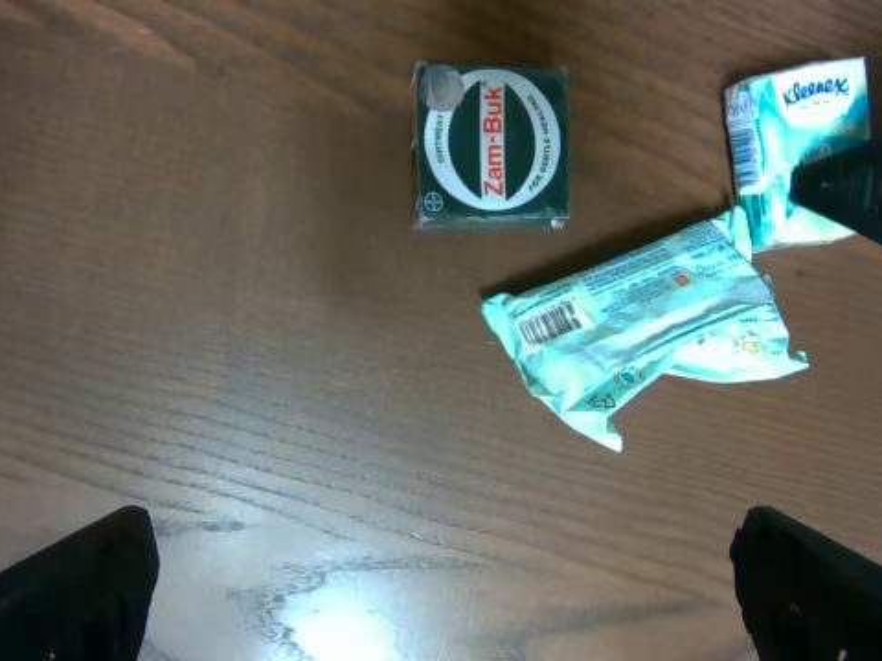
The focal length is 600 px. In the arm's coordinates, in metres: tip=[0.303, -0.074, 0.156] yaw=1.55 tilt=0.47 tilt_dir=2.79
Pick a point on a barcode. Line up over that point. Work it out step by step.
Barcode: at (554, 322)
Going straight down, the gripper lands at: (377, 405)
Error right in the image ≈ 0.070 m
Error up in the image ≈ 0.036 m
Image right, in the arm's axes = (cos(yaw), sin(yaw)) = (cos(1.55), sin(1.55)) = (0.021, 1.000)
Image up, in the arm's axes = (-sin(yaw), cos(yaw)) = (-1.000, 0.021)
Move = error right · image right + error up · image up = 0.070 · (0.021, 1.000) + 0.036 · (-1.000, 0.021) = (-0.035, 0.071) m
Target = tip + move = (0.303, -0.074) + (-0.035, 0.071) = (0.268, -0.003) m
Distance to move = √((-0.035)² + 0.071²) = 0.079 m
Lined up already (within 0.02 m)? 0.079 ≥ 0.02, so no
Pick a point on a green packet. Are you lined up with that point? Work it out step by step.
Green packet: at (664, 313)
Going straight down, the gripper lands at: (377, 405)
Error right in the image ≈ 0.113 m
Error up in the image ≈ 0.041 m
Image right, in the arm's axes = (cos(yaw), sin(yaw)) = (cos(1.55), sin(1.55)) = (0.021, 1.000)
Image up, in the arm's axes = (-sin(yaw), cos(yaw)) = (-1.000, 0.021)
Move = error right · image right + error up · image up = 0.113 · (0.021, 1.000) + 0.041 · (-1.000, 0.021) = (-0.039, 0.114) m
Target = tip + move = (0.303, -0.074) + (-0.039, 0.114) = (0.264, 0.040) m
Distance to move = √((-0.039)² + 0.114²) = 0.120 m
Lined up (within 0.02 m)? 0.120 ≥ 0.02, so no
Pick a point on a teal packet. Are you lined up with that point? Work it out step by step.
Teal packet: at (798, 109)
Going straight down, the gripper lands at: (377, 405)
Error right in the image ≈ 0.179 m
Error up in the image ≈ 0.130 m
Image right, in the arm's axes = (cos(yaw), sin(yaw)) = (cos(1.55), sin(1.55)) = (0.021, 1.000)
Image up, in the arm's axes = (-sin(yaw), cos(yaw)) = (-1.000, 0.021)
Move = error right · image right + error up · image up = 0.179 · (0.021, 1.000) + 0.130 · (-1.000, 0.021) = (-0.126, 0.182) m
Target = tip + move = (0.303, -0.074) + (-0.126, 0.182) = (0.177, 0.108) m
Distance to move = √((-0.126)² + 0.182²) = 0.221 m
Lined up (within 0.02 m)? 0.221 ≥ 0.02, so no
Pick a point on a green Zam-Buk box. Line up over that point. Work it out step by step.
Green Zam-Buk box: at (493, 109)
Going straight down, the gripper lands at: (377, 405)
Error right in the image ≈ 0.044 m
Error up in the image ≈ 0.122 m
Image right, in the arm's axes = (cos(yaw), sin(yaw)) = (cos(1.55), sin(1.55)) = (0.021, 1.000)
Image up, in the arm's axes = (-sin(yaw), cos(yaw)) = (-1.000, 0.021)
Move = error right · image right + error up · image up = 0.044 · (0.021, 1.000) + 0.122 · (-1.000, 0.021) = (-0.121, 0.047) m
Target = tip + move = (0.303, -0.074) + (-0.121, 0.047) = (0.182, -0.027) m
Distance to move = √((-0.121)² + 0.047²) = 0.130 m
Lined up already (within 0.02 m)? 0.130 ≥ 0.02, so no
